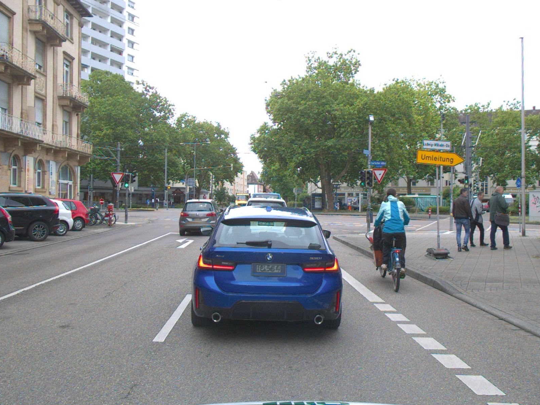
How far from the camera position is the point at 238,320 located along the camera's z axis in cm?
565

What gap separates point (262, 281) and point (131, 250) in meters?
12.3

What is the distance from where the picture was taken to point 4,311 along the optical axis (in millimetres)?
7783

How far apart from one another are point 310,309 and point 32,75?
31.6 m

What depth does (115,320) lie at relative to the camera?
23.1 feet

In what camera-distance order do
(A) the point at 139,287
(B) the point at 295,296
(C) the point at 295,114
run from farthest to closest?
(C) the point at 295,114 → (A) the point at 139,287 → (B) the point at 295,296

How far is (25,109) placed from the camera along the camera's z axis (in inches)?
1309

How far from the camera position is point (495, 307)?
26.9ft

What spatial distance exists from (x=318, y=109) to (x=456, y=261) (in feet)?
187

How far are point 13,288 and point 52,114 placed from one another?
1205 inches

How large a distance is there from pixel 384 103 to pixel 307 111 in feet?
32.4

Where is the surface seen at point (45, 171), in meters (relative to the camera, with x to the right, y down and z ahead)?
(-14.96, -1.99, 36.50)

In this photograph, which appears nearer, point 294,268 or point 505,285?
point 294,268

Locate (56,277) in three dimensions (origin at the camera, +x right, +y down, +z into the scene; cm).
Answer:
(-433, 146, 1112)

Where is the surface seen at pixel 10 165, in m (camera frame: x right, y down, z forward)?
(-14.80, -2.02, 31.26)

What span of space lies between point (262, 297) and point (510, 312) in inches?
163

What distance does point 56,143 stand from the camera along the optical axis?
37.4 m

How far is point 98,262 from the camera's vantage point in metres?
13.9

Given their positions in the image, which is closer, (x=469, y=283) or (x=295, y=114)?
(x=469, y=283)

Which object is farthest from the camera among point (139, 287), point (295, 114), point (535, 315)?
point (295, 114)

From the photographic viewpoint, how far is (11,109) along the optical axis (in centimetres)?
3157

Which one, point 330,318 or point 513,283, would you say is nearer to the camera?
point 330,318

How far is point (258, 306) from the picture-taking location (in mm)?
5666
